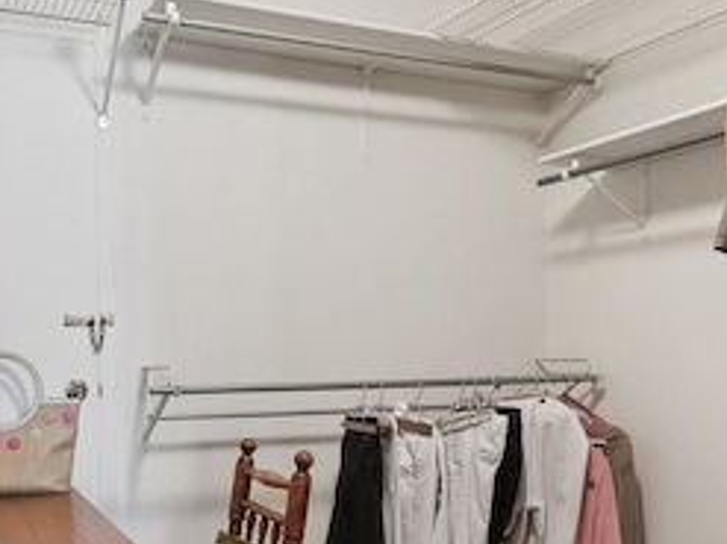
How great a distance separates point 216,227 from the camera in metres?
2.60

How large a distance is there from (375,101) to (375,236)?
1.58ft

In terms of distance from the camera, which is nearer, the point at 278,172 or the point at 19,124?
the point at 19,124

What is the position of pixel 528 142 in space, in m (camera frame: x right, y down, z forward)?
(0.61, -0.49, 3.27)

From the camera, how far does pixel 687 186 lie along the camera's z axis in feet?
9.09

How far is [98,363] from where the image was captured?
7.71 ft

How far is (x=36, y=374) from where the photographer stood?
2.21 m

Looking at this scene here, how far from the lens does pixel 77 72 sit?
239 cm

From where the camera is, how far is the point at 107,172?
95.0 inches

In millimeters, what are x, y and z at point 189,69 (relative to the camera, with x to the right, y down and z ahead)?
(-574, -647, 2599)

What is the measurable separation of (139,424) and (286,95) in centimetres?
121

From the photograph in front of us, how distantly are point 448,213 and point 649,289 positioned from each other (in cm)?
73

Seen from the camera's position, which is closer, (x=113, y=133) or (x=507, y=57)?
(x=113, y=133)

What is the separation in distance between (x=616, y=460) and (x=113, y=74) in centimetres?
204

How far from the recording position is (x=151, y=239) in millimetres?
2478

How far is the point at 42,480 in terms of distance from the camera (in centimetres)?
203

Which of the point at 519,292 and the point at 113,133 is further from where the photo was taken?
the point at 519,292

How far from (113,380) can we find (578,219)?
1.80 metres

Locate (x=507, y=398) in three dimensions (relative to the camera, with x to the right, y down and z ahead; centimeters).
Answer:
(51, 48, 304)

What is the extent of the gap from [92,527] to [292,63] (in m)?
1.71

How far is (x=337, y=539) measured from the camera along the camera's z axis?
2.42 metres
